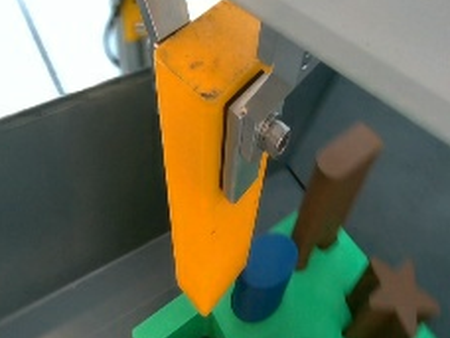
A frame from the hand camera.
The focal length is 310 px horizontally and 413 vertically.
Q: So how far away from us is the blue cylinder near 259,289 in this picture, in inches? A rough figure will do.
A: The estimated depth of the blue cylinder near 259,289 from the camera is 9 in.
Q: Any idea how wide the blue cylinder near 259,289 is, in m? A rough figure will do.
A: The physical width of the blue cylinder near 259,289 comes out to 0.03 m.
